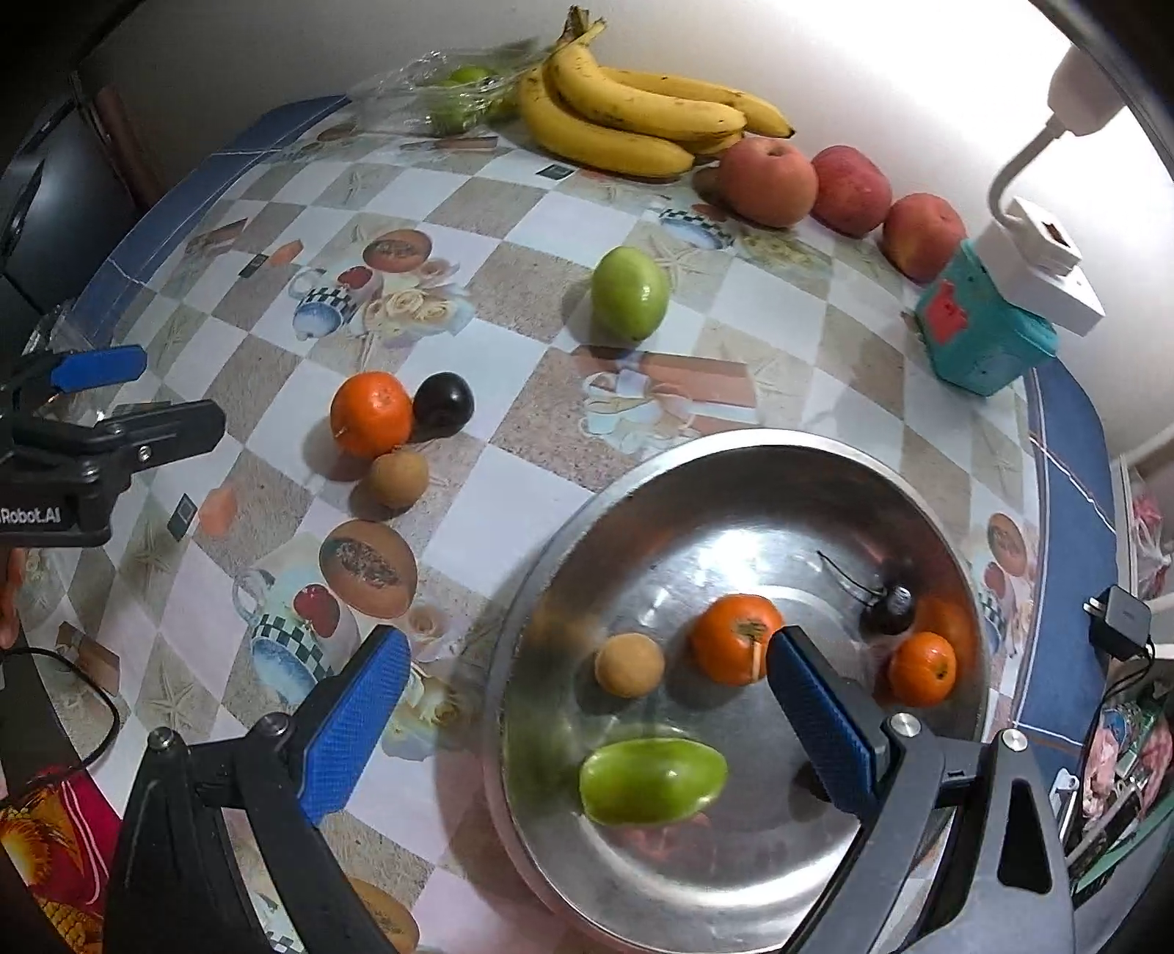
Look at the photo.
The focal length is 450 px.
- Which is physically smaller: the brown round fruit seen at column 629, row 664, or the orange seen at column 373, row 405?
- The brown round fruit.
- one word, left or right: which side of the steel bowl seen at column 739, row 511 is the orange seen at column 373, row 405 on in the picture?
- Left.
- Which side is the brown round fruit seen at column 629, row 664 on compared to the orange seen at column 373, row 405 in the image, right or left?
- Right.
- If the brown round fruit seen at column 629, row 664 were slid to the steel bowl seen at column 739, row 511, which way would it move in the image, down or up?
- Up.
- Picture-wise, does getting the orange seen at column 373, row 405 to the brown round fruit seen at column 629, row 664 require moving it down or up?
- Down.
